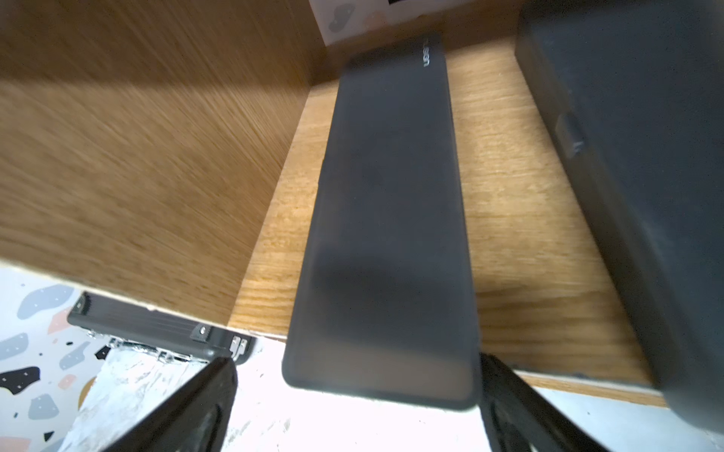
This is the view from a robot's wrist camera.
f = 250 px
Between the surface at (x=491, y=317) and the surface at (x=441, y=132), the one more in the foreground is the surface at (x=491, y=317).
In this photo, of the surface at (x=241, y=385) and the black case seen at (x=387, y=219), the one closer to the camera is the black case seen at (x=387, y=219).
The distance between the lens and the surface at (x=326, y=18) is 24 cm.
